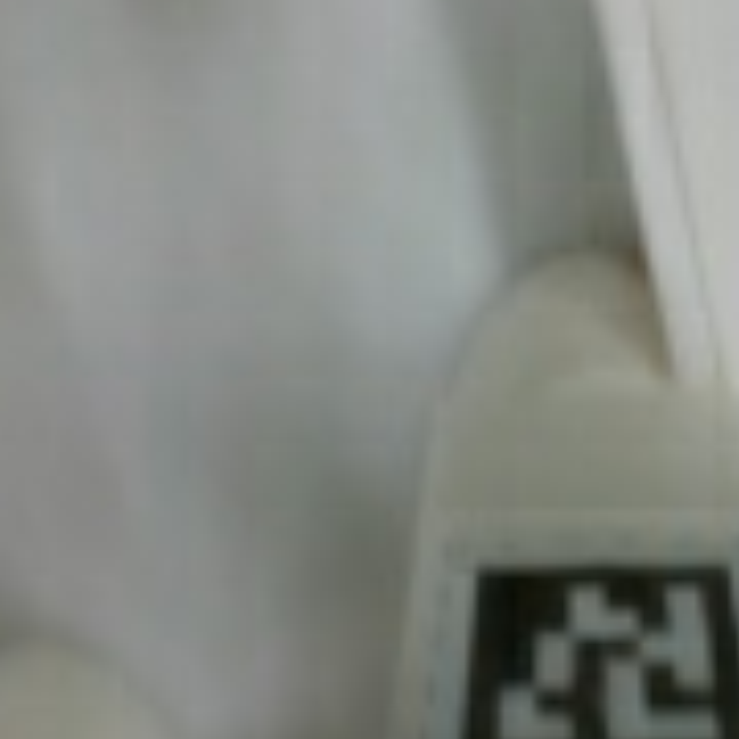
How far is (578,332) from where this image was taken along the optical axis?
13.6cm

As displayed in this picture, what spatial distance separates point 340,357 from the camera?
6.02 inches

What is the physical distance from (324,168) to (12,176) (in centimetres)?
3.4

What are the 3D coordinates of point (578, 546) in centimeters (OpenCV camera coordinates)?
(1.5, 0.7, 9.5)

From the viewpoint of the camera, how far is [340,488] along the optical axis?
0.16 metres

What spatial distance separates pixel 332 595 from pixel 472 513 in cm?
6.2

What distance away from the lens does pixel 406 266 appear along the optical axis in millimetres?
151

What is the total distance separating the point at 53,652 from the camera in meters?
0.16

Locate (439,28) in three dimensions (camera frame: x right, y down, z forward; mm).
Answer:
(8, -21, 146)

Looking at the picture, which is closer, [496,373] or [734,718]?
[734,718]

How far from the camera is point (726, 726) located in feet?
0.27

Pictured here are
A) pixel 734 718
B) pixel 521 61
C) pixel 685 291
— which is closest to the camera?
pixel 734 718

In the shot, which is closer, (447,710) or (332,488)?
(447,710)

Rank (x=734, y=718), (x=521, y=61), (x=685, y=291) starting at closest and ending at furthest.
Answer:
(x=734, y=718) < (x=685, y=291) < (x=521, y=61)

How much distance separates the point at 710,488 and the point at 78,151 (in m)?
0.08

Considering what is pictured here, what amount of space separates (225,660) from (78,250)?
3.2 cm

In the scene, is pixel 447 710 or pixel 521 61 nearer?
pixel 447 710

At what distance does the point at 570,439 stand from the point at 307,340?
0.05 meters

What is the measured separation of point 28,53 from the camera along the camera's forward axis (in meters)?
0.15

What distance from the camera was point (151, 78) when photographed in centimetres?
14.9

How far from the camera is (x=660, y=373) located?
0.13 metres

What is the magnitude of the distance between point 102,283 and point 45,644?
26 millimetres

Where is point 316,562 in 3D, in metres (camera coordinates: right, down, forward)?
(-0.006, 0.013, 0.157)
